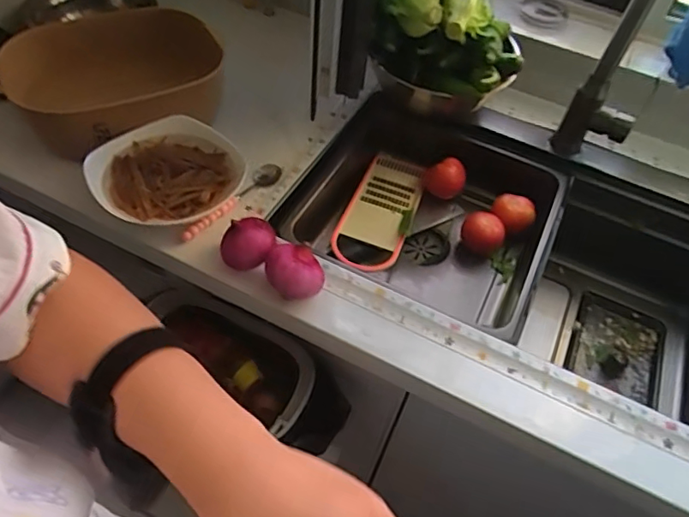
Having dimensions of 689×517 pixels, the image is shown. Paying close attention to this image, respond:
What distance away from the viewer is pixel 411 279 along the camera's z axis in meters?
0.860

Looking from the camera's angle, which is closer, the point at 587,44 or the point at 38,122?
the point at 38,122

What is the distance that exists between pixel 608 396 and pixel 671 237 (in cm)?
45.3

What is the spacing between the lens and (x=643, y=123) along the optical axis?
99.7cm

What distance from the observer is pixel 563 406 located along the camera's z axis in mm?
601

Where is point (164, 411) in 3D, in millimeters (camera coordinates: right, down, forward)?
(-100, 85, 295)

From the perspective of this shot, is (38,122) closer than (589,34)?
Yes

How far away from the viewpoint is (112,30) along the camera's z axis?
0.883 meters

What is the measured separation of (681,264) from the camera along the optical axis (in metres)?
0.926

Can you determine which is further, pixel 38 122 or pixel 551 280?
pixel 551 280

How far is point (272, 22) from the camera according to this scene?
1.149 m

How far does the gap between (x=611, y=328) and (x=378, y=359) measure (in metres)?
0.557

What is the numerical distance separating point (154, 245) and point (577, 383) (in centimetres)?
54.7

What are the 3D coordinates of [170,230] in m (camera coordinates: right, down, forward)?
(-0.227, -0.036, 0.692)

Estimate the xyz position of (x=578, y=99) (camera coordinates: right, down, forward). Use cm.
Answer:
(37.0, -25.2, 83.9)

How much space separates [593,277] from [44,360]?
3.033ft

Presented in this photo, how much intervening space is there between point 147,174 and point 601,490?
0.681 meters

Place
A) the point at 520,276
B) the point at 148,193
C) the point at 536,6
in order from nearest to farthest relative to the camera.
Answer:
the point at 148,193 < the point at 520,276 < the point at 536,6

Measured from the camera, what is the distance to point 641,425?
0.594 meters

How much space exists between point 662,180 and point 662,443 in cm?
51.3

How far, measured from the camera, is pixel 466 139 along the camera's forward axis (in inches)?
36.79

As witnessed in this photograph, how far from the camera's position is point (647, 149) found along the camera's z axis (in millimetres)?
959

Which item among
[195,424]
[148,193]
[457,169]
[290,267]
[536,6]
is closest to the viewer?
[195,424]
